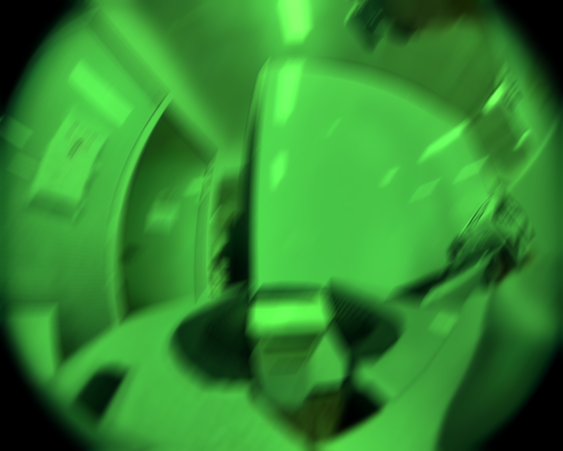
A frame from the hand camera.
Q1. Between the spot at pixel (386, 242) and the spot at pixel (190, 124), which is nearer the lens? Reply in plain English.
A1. Comparing the spot at pixel (190, 124) and the spot at pixel (386, 242), the smaller distance from the camera belongs to the spot at pixel (386, 242).

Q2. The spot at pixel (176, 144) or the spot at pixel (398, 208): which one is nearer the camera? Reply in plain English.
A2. Between the spot at pixel (398, 208) and the spot at pixel (176, 144), the nearer to the camera turns out to be the spot at pixel (398, 208).

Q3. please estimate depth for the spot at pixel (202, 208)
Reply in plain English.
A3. Along the camera's viewing axis, the spot at pixel (202, 208) is 143.4 cm out.

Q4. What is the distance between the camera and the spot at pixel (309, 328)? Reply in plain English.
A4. Measured from the camera, the spot at pixel (309, 328) is 6.0 cm away.

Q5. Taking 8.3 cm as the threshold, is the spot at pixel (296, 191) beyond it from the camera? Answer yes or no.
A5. yes

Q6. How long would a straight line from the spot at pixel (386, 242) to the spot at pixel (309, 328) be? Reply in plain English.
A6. distance from the spot at pixel (386, 242) to the spot at pixel (309, 328) is roughly 19.9 cm

